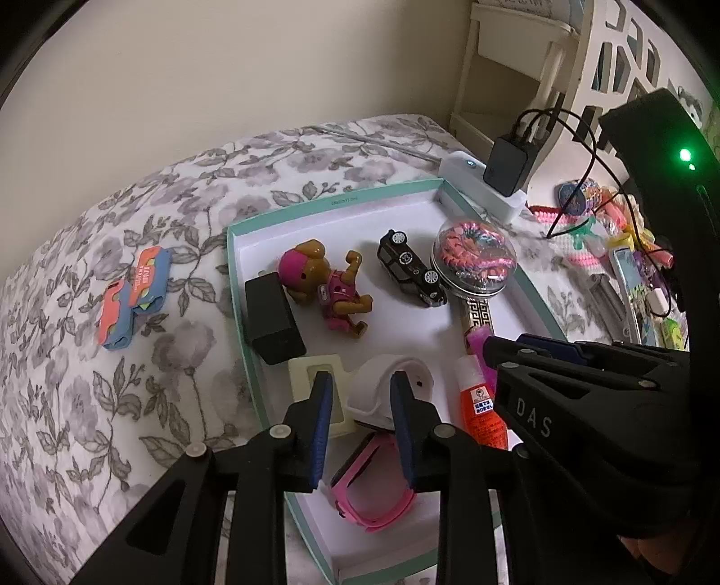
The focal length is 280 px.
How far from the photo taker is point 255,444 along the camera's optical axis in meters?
0.07

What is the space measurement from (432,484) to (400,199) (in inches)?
10.60

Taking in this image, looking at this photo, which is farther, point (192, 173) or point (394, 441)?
point (192, 173)

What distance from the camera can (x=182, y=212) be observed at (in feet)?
0.91

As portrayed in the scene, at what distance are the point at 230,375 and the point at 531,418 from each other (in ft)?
0.64

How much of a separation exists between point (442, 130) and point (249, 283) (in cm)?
43.7

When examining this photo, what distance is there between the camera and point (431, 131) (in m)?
0.40

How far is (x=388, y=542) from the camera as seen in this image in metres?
0.13

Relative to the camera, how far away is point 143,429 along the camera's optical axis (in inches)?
6.24

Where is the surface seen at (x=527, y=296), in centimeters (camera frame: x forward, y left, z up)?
(21.0, -14.8, 1.2)

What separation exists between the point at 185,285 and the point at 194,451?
21.3cm

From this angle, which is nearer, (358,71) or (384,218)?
(384,218)

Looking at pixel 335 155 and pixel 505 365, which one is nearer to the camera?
pixel 505 365

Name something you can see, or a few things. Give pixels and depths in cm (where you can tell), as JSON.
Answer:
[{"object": "black toy car", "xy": [412, 270], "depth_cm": 20.2}, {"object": "black rectangular block", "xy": [272, 315], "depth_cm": 16.8}, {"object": "grey floral cloth", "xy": [90, 405]}, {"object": "pink plastic wristwatch", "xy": [374, 500], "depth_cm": 14.8}]

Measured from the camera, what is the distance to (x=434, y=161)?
1.099 ft

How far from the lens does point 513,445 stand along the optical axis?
16.5cm

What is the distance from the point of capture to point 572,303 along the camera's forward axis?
23.3 centimetres

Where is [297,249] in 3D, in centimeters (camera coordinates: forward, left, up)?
(19.6, 4.5, 4.4)
